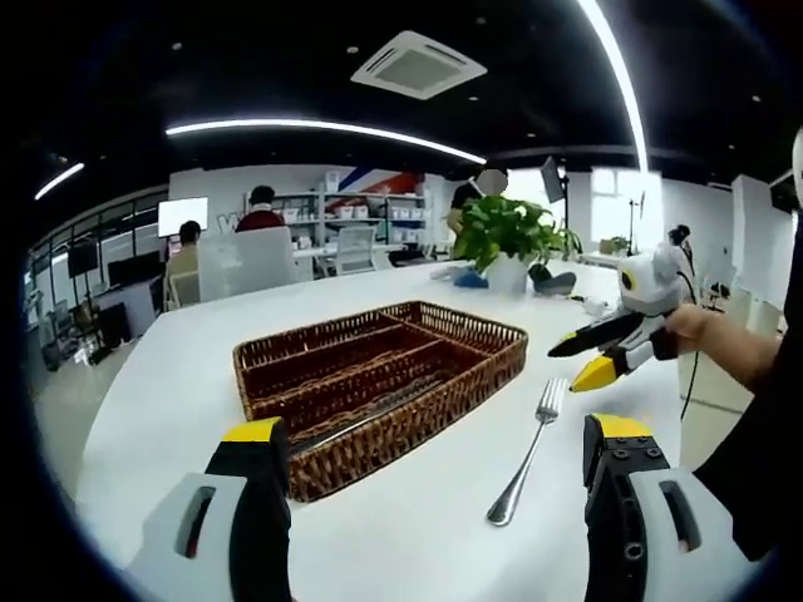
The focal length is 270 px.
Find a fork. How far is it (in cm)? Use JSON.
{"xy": [499, 514], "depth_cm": 14.3}
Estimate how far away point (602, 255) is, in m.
3.171
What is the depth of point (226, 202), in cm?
295.3
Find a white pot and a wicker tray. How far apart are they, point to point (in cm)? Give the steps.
White pot: pixel (506, 275), depth ≈ 77.6 cm
Wicker tray: pixel (433, 376), depth ≈ 33.3 cm
Gap across the image ≈ 30.0 cm
Depth gap = 77.6 - 33.3 = 44.3 cm
Straight-line distance = √(gap across the image² + depth gap²) = √(30.0² + 44.3²) = 53.5 cm
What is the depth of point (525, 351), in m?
0.344
